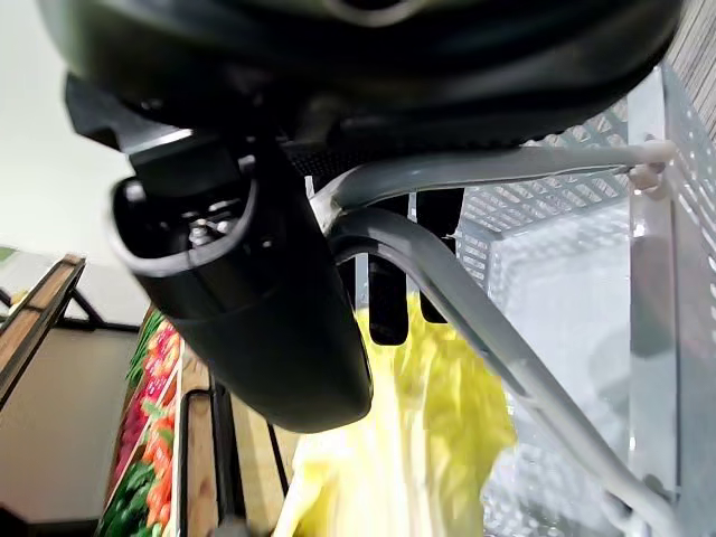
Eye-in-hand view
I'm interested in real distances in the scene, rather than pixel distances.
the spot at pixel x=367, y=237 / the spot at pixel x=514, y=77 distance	4.5 centimeters
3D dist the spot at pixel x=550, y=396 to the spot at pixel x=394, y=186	8.0 centimeters
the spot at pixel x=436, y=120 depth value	5.5 centimeters
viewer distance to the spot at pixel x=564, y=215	37.8 centimeters
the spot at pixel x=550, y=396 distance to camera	10.3 centimeters
